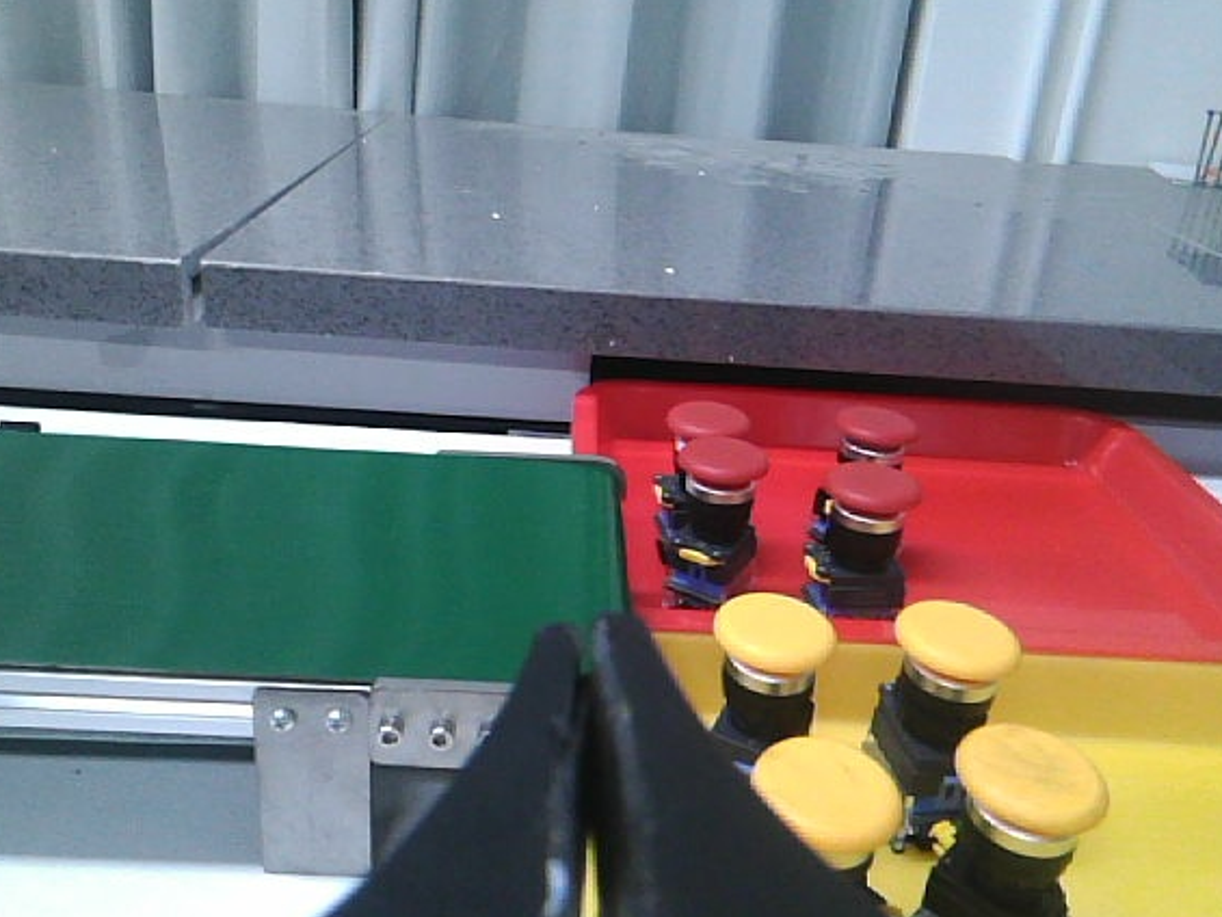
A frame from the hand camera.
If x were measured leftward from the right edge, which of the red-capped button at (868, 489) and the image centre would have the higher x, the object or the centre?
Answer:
the centre
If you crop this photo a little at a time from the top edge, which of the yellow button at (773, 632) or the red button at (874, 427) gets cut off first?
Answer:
the red button
